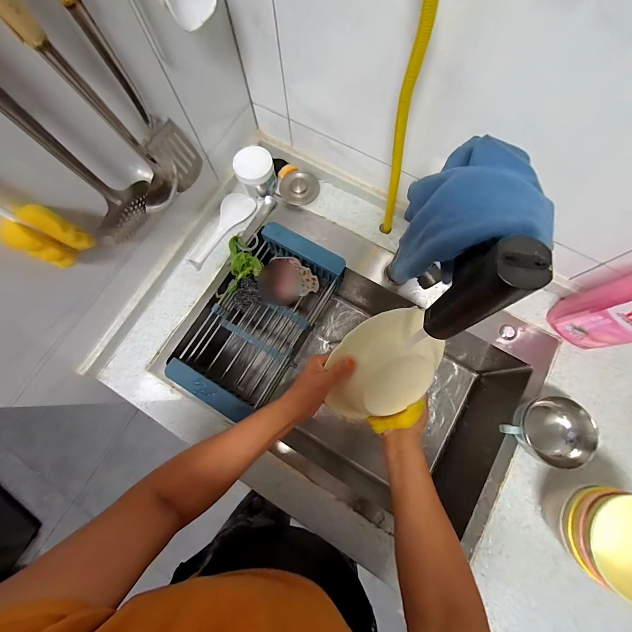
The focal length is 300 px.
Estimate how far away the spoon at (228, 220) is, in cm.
63.5
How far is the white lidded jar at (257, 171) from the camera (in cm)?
63.1
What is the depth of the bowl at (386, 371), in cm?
43.1
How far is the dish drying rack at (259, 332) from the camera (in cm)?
62.9
